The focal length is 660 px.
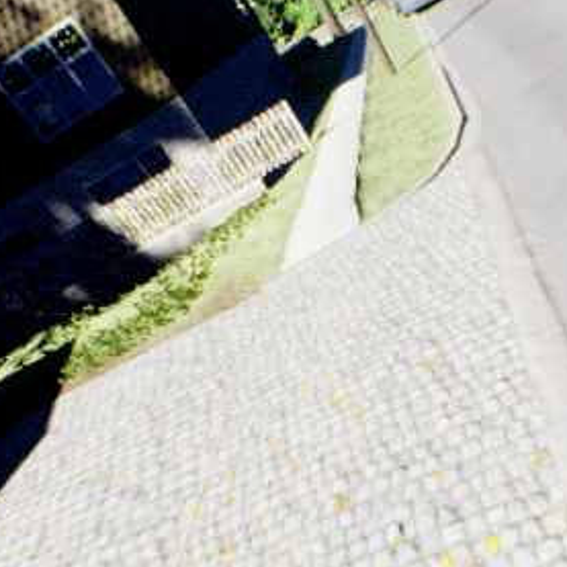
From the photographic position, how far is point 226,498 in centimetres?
585

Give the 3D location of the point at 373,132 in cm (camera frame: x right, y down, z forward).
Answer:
(200, -318, 1409)

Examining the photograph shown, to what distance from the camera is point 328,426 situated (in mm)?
5733

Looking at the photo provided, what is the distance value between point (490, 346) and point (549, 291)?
0.78 m

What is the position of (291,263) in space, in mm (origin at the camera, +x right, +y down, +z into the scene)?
(188, -279, 10012)

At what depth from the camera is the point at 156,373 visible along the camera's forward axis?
31.7ft

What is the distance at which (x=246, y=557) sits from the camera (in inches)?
195

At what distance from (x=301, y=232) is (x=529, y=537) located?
7.89 meters

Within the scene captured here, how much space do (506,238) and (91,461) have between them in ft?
18.5

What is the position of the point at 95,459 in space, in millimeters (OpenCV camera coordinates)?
(-2220, 2176, 8354)

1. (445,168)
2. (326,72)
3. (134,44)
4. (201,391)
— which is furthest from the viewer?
(326,72)

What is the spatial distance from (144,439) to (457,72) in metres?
11.1

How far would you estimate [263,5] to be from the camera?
5799 centimetres

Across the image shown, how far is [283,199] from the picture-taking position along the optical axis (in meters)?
14.1

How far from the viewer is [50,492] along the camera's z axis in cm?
832

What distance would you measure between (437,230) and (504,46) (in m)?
8.50

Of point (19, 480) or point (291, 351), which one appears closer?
point (291, 351)

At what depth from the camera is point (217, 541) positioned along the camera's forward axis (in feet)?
17.7

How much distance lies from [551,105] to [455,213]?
113 inches

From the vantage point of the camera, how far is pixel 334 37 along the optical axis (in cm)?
3979

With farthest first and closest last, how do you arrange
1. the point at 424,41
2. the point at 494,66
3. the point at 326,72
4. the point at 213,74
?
1. the point at 326,72
2. the point at 213,74
3. the point at 424,41
4. the point at 494,66

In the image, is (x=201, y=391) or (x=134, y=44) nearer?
(x=201, y=391)
